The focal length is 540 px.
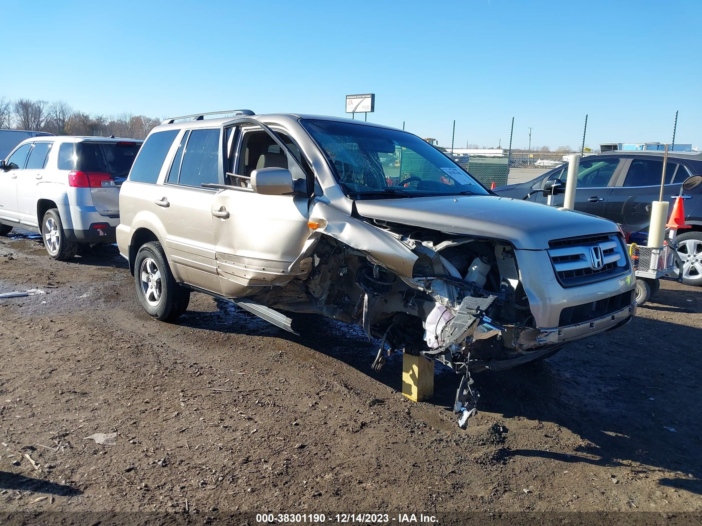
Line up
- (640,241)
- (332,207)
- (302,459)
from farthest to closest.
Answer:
(640,241), (332,207), (302,459)

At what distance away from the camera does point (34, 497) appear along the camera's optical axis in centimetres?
288

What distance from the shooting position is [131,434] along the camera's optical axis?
11.7 ft

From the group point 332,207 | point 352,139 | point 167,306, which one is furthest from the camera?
point 167,306

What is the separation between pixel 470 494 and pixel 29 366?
12.5ft

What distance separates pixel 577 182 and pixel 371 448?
6.91 m

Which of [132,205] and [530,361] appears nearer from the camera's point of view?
[530,361]

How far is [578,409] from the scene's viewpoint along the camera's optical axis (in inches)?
165

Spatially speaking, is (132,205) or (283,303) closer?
(283,303)

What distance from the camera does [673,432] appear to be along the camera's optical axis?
12.6 ft

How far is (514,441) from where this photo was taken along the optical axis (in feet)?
11.9

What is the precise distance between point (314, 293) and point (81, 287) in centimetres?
454

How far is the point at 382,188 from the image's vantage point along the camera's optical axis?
13.9ft

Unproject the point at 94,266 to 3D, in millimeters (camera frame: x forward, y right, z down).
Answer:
(8789, -4148, 55)

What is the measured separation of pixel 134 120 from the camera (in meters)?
37.1

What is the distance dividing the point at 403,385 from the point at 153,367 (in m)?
2.16

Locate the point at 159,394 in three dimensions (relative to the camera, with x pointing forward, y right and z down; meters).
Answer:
(4.18, -1.47, 1.02)

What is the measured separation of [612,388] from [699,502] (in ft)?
5.34

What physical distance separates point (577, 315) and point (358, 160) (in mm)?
2039

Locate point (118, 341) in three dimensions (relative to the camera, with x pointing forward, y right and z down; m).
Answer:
(5.33, -2.28, 0.77)

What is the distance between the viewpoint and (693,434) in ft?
12.6

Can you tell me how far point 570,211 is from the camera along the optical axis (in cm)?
411

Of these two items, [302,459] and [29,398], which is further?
[29,398]
